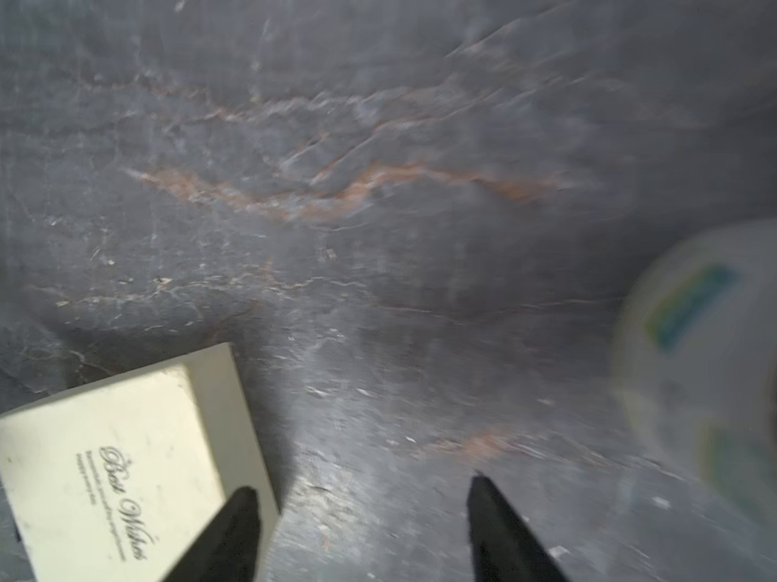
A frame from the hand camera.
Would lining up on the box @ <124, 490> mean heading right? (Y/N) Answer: N
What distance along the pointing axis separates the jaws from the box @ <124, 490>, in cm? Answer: 2.4 centimeters
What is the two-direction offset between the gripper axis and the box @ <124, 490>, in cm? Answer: left 8.3 centimeters / down 2.2 centimeters
